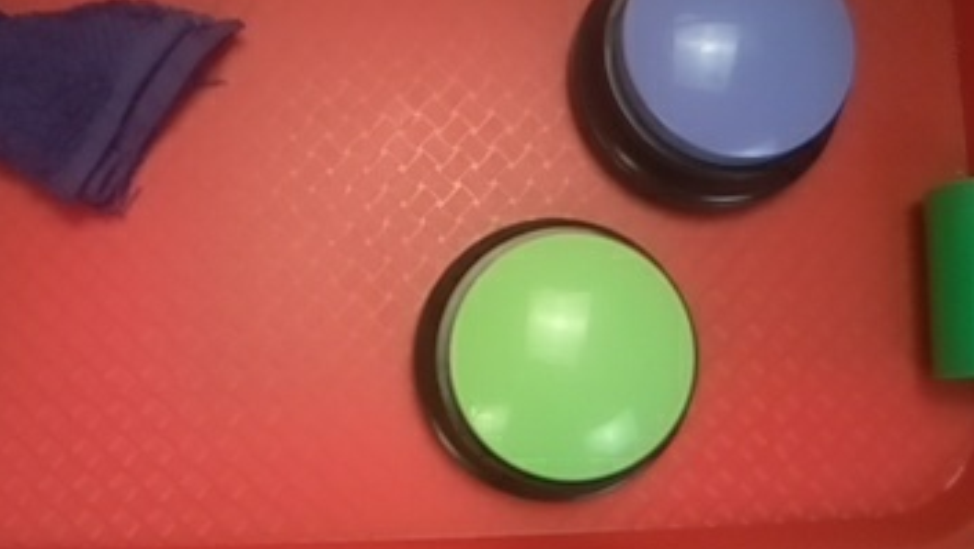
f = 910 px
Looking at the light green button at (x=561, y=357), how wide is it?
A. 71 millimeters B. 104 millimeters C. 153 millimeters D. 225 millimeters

A

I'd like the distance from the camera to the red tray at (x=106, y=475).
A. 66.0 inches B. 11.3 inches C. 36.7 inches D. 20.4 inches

B

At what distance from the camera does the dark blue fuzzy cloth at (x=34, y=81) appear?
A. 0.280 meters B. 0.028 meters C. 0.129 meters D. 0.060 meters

A

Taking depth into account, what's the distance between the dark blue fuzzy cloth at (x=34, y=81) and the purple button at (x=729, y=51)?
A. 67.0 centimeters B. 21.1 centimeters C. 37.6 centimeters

B

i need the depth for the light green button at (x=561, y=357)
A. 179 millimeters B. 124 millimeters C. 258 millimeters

C

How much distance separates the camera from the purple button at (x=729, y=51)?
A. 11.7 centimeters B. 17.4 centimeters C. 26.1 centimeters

C

